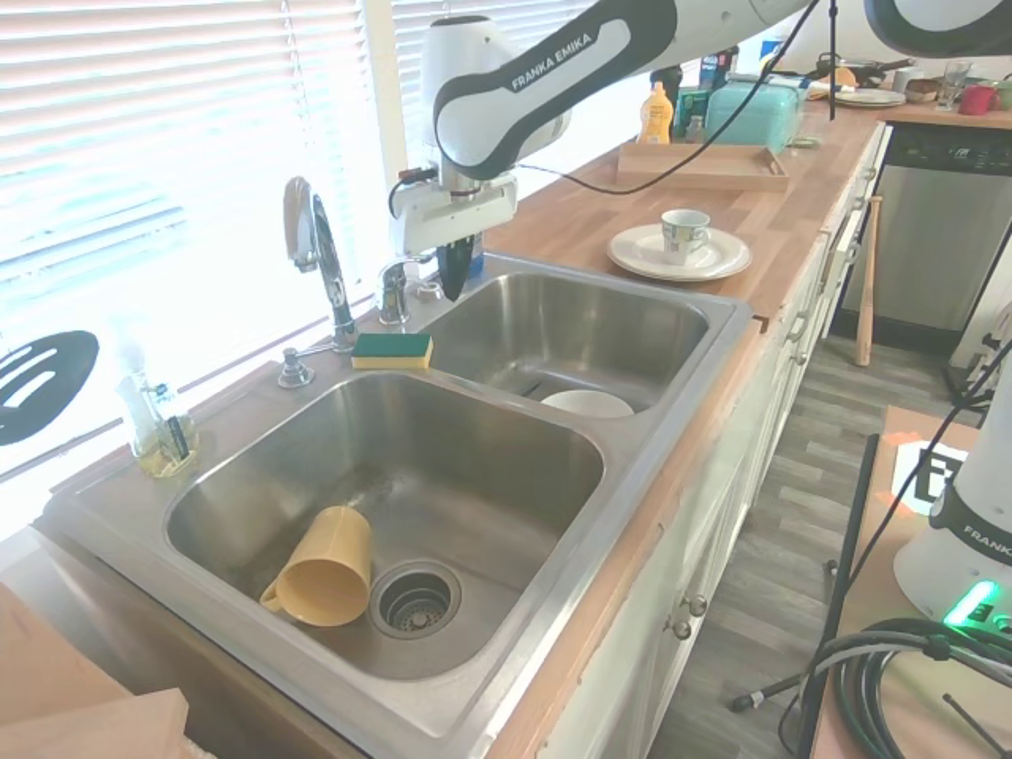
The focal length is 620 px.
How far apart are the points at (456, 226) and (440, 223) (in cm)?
2.9
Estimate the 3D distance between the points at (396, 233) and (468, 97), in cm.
21.2
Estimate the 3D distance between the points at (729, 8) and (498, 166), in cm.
23.8
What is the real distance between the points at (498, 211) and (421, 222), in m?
0.135
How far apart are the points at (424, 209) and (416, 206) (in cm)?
1.7
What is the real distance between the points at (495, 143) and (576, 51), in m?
0.109
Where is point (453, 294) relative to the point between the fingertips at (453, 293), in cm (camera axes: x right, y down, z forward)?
0.1, 0.4, -1.5
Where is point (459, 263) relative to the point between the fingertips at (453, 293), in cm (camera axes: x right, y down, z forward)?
1.2, -3.6, -3.6
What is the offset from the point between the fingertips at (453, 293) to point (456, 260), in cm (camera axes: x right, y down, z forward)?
0.8, -3.9, -4.5
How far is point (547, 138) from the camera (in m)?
0.673
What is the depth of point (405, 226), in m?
0.744
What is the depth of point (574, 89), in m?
0.552
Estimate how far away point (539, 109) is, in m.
0.570
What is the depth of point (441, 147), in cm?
62.6
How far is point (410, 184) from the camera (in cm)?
74.0
